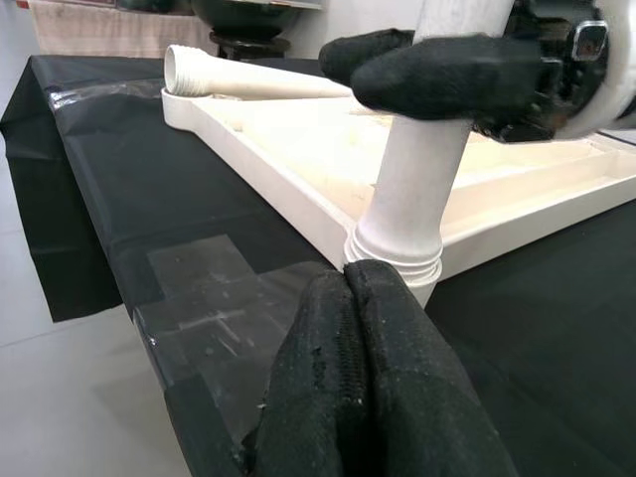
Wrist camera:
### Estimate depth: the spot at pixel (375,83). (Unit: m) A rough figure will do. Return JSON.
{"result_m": 0.15}

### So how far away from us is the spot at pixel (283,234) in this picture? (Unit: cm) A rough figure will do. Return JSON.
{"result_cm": 30}

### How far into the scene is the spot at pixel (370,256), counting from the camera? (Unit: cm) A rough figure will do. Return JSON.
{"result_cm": 21}

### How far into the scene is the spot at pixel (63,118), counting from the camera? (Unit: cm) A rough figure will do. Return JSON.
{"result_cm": 42}

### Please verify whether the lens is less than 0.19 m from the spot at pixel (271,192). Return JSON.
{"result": false}

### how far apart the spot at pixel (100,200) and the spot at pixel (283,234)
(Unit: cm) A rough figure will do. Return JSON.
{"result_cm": 14}

